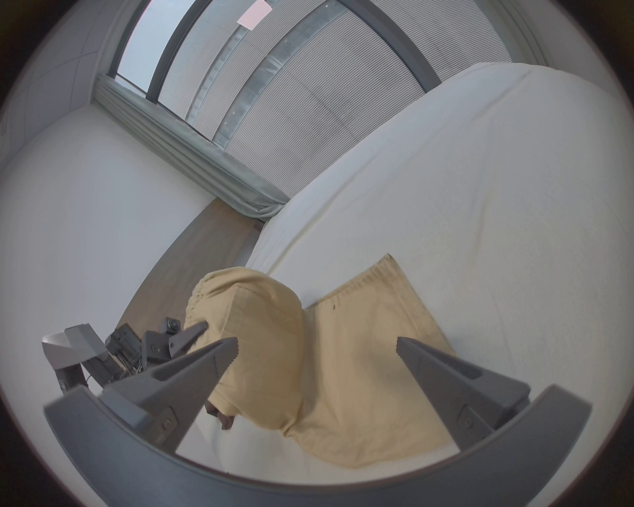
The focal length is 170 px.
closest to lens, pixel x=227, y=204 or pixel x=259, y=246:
Pixel x=259, y=246.
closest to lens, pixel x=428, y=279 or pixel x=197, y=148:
Pixel x=428, y=279.
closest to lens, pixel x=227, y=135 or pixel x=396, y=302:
Pixel x=396, y=302.
